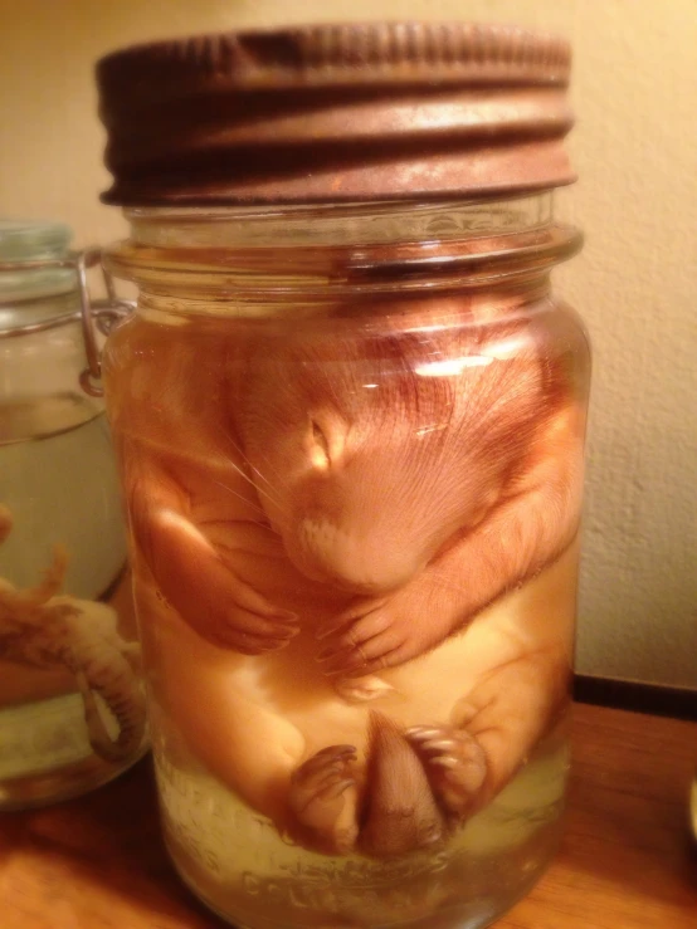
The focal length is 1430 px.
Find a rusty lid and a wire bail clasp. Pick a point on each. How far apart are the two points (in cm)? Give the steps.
Rusty lid: pixel (335, 113), depth ≈ 21.3 cm
Wire bail clasp: pixel (97, 317), depth ≈ 30.7 cm
Offset across the image ≈ 5.6 cm
Depth offset = 30.7 - 21.3 = 9.4 cm
Distance = √(offset across the image² + depth offset²) = √(5.6² + 9.4²) = 10.9 cm
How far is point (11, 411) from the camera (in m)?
0.307
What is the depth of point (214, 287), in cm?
23.9
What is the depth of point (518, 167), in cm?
22.5
